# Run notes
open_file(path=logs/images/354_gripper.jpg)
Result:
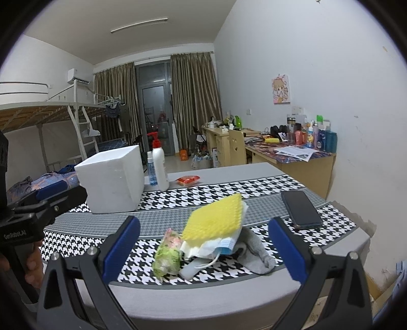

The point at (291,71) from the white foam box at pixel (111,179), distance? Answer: About 1.605 m.
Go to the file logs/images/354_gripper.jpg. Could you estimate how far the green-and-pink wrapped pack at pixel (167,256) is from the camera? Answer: About 0.210 m.
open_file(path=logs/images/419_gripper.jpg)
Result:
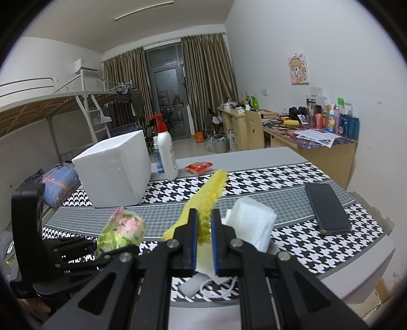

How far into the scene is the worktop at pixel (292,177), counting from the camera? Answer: About 0.387 m.
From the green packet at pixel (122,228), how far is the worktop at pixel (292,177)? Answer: About 0.416 m.
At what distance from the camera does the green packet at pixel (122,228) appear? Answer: About 0.171 m.
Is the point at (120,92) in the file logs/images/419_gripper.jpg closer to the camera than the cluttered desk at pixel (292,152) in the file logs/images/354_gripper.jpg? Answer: No.
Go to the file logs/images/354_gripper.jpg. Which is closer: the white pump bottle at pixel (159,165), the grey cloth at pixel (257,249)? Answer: The grey cloth.
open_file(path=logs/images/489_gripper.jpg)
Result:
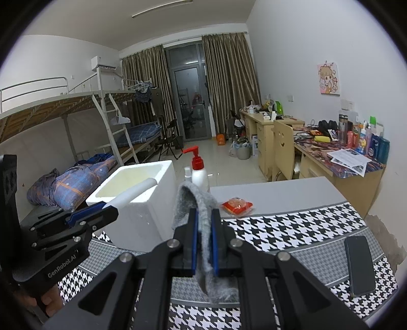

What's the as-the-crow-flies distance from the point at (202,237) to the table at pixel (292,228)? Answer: About 0.338 m.
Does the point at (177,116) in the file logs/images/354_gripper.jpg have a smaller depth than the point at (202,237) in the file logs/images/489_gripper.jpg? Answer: No.
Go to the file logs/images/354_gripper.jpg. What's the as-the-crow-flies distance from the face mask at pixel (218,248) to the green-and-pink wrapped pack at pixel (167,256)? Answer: About 0.080 m.
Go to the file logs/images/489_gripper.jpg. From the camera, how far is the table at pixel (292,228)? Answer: About 0.326 m.
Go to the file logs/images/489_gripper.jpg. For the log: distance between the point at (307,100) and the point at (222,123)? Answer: About 2.416 m.
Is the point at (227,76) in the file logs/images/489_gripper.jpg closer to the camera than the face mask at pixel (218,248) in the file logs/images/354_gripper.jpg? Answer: No.
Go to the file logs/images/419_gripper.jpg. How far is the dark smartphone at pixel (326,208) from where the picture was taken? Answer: About 0.239 m.
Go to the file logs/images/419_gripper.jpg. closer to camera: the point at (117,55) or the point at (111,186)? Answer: The point at (111,186).
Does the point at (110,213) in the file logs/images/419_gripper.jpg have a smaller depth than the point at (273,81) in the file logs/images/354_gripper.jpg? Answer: Yes.
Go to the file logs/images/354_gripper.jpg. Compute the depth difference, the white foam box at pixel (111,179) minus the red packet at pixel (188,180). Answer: About -0.177 m.
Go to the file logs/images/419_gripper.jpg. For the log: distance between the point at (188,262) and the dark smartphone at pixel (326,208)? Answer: About 0.312 m.
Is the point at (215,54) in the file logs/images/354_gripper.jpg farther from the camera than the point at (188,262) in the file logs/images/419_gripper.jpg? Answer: Yes.
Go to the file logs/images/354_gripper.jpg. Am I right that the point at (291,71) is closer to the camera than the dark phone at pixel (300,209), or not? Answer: No.
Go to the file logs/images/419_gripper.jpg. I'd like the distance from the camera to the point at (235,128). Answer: About 2.005 m.
